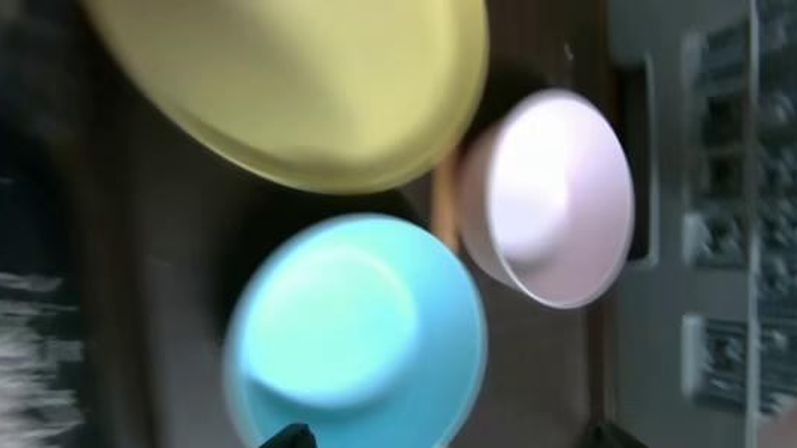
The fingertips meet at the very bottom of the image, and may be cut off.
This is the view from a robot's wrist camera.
How far does the TCP still need to travel forward to reach the level of the yellow plate at pixel (x=324, y=88) in centimetres?

18.6 cm

Horizontal and vertical move so the jaws point at the yellow plate at pixel (x=324, y=88) in centimetres?

6.0 cm left, then 4.8 cm up

